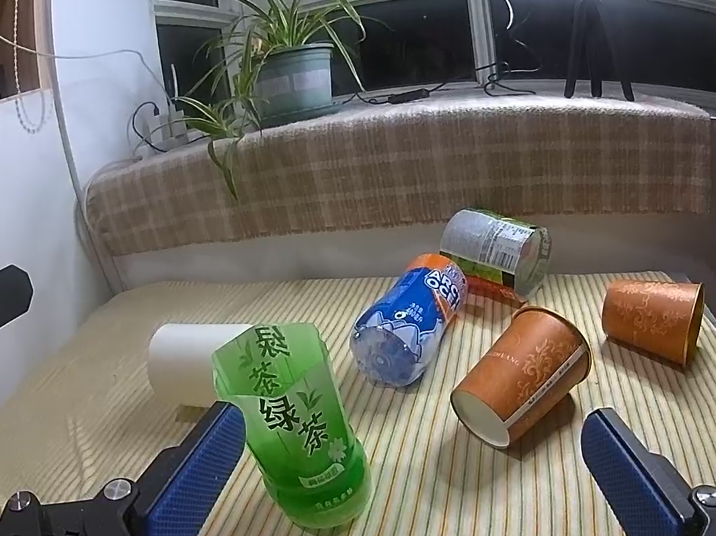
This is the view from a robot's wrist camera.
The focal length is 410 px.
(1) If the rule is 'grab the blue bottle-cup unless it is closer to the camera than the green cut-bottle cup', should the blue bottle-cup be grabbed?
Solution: Yes
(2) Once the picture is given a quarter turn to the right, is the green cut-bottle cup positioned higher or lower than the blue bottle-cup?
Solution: Higher
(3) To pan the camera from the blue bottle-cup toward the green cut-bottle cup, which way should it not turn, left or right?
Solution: Right
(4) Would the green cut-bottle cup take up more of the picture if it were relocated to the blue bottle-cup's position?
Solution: No
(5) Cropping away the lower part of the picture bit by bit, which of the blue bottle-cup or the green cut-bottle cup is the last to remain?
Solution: The blue bottle-cup
